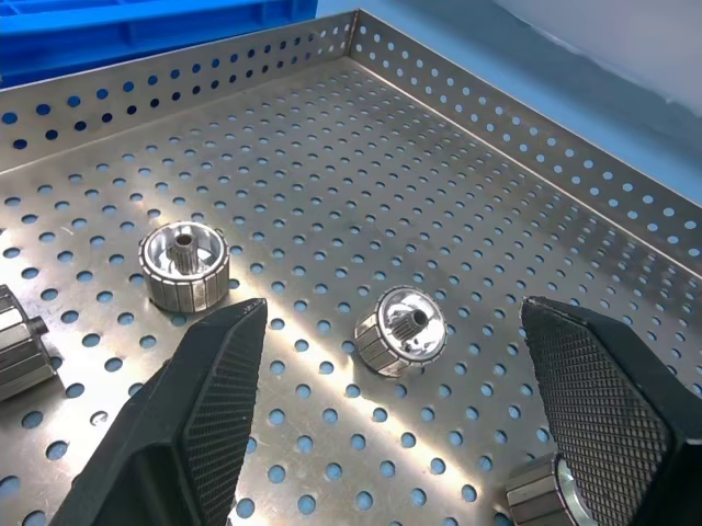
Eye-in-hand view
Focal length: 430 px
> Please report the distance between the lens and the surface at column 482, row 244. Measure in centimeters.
Roughly 28.9 centimeters
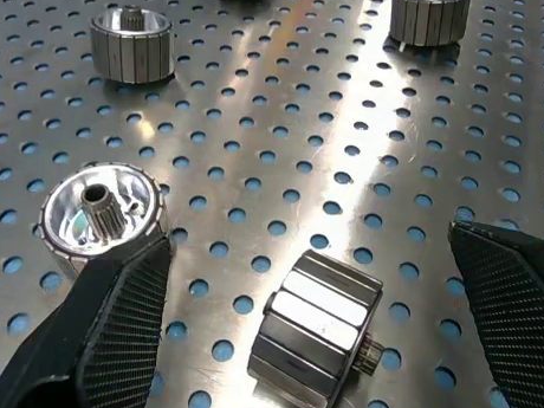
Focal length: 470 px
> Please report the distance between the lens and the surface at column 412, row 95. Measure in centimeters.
Roughly 21.1 centimeters
